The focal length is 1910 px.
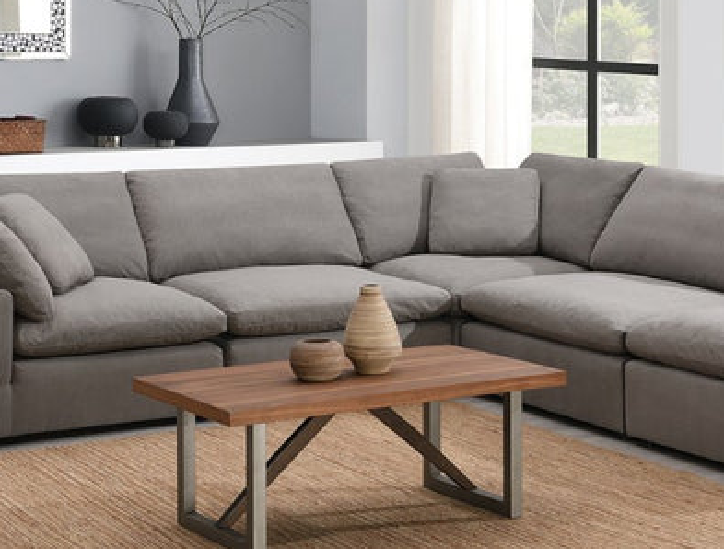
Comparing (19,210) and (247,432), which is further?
(19,210)

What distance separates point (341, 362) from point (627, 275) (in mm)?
2074

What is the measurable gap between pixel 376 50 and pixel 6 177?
2776mm

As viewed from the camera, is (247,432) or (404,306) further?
(404,306)

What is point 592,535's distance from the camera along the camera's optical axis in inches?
194

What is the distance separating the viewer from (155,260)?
22.1ft

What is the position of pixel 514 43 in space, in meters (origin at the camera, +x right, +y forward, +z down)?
(0.70, 8.71, -1.06)

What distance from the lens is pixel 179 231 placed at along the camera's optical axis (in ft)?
22.3

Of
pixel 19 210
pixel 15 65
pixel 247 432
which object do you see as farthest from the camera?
pixel 15 65

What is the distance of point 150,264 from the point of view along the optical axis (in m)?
6.74

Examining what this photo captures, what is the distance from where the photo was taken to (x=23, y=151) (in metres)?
8.12

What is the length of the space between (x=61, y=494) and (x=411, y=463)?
1.05 m

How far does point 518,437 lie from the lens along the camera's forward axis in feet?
16.7

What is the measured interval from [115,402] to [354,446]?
2.60 ft

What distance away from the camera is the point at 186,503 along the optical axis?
16.4ft

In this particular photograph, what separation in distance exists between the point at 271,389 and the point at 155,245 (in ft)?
6.57

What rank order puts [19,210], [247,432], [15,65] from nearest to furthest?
[247,432] < [19,210] < [15,65]

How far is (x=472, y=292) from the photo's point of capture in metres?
6.67

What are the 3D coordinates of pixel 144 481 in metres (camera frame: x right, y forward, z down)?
(-0.62, 5.48, 0.59)

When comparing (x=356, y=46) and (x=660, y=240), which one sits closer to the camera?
(x=660, y=240)

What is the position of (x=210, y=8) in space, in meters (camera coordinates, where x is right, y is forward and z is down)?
(-0.71, 8.95, -1.25)

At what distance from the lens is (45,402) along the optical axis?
594 centimetres

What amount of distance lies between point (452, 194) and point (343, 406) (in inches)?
104
